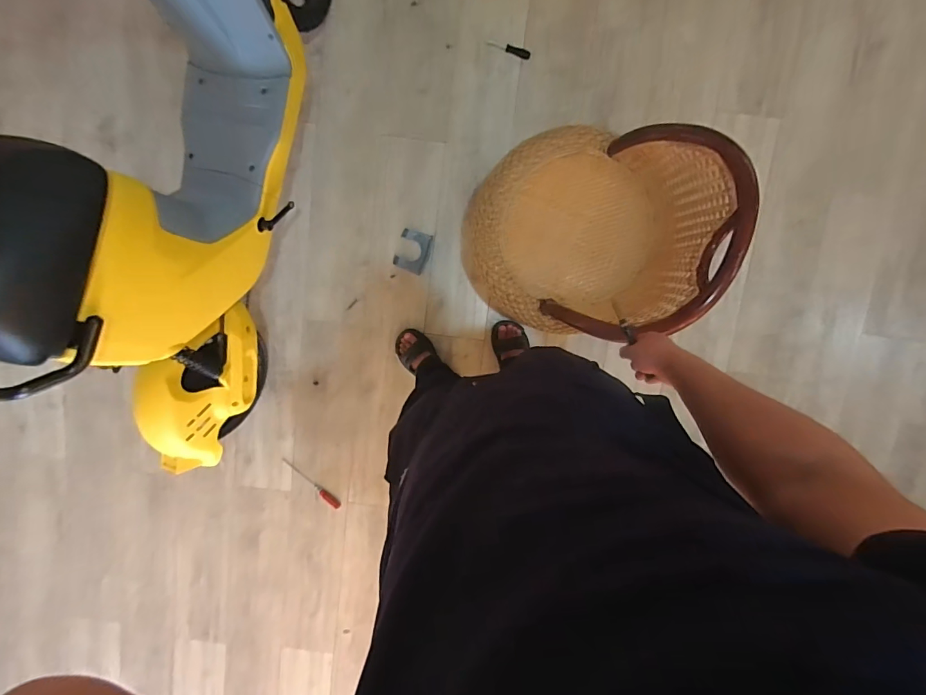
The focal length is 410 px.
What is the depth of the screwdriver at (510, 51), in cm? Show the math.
Edges: (489, 41), (530, 58)
Real size parallel to the image plane ≈ 13.1 cm
Apparent size = sqrt((530 - 489)^2 + (58 - 41)^2) = 44 px
Depth = focal length * real size / apparent size = 410 * 13.1 / 44 = 122.1 cm
